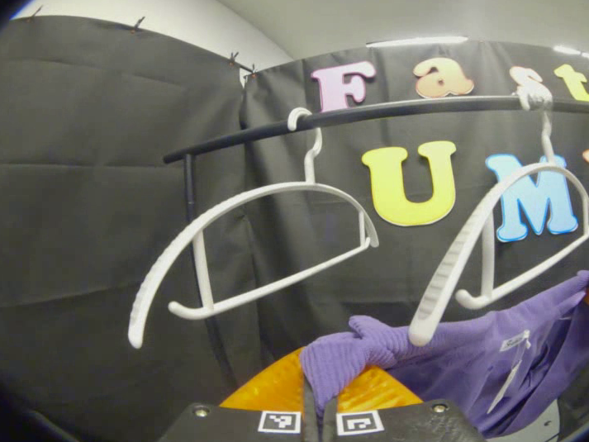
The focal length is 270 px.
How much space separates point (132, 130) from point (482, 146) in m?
1.250

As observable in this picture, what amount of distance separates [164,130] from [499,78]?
54.84 inches

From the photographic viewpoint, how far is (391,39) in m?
2.056

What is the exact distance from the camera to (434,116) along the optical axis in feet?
2.771

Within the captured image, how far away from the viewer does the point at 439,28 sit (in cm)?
166.6

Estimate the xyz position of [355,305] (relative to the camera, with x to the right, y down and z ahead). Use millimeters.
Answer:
(211, 339, 869)

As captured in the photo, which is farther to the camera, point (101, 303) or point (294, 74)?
point (294, 74)

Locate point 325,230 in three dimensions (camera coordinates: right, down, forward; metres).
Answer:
(0.112, 0.042, 0.966)

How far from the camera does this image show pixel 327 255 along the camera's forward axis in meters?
0.947

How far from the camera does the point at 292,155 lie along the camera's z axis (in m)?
1.071

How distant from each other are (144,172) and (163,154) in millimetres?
113

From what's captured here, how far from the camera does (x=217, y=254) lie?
100.8 centimetres

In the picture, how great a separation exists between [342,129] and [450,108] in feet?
2.774

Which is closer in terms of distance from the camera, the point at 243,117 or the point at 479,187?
the point at 479,187

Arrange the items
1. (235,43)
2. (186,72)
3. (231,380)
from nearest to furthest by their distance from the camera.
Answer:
(231,380) → (186,72) → (235,43)

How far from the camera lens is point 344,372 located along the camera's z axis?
0.094m

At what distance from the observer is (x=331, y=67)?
104.1 centimetres

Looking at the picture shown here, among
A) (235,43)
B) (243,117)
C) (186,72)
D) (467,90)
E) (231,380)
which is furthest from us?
(235,43)

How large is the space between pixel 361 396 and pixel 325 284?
882mm

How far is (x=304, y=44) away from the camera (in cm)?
229.6

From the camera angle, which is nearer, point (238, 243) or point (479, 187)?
point (479, 187)

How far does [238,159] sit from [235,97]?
408mm

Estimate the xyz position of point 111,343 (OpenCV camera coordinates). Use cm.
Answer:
(-60.3, 45.4, 61.4)
